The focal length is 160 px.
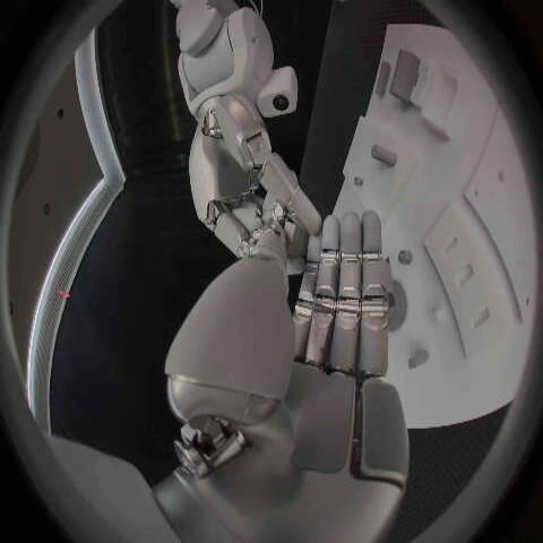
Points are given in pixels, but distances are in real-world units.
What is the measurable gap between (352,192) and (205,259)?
718 mm

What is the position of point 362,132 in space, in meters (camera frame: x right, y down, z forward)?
(0.155, -0.194, 0.199)

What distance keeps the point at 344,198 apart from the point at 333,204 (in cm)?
5.7

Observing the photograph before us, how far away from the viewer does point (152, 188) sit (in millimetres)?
982

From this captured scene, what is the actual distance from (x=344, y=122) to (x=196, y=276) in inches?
29.99

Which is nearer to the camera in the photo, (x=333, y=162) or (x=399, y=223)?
(x=399, y=223)

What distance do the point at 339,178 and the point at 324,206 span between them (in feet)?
0.320

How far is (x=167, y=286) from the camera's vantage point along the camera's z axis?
0.657m

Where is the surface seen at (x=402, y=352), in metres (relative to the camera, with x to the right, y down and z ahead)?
(0.169, 0.085, 0.148)

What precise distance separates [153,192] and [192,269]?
0.794 metres

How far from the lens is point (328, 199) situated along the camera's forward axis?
0.378 metres

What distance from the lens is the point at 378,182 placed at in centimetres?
18.3

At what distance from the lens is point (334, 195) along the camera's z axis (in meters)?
0.346

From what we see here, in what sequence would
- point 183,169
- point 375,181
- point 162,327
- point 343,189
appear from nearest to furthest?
1. point 375,181
2. point 343,189
3. point 162,327
4. point 183,169

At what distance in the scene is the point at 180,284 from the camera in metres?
0.675

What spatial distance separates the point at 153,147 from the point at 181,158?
0.281 m

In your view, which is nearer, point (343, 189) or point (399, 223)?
point (399, 223)

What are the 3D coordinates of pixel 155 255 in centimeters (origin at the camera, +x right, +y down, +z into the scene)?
(-67.5, -7.6, 72.5)

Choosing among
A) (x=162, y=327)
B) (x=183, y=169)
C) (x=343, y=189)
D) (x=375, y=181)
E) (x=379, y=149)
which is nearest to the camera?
(x=379, y=149)

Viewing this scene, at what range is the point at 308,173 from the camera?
0.514 m

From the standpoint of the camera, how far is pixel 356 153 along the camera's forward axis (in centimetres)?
22.2

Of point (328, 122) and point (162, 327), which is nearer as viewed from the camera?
point (328, 122)

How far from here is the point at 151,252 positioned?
2.382ft
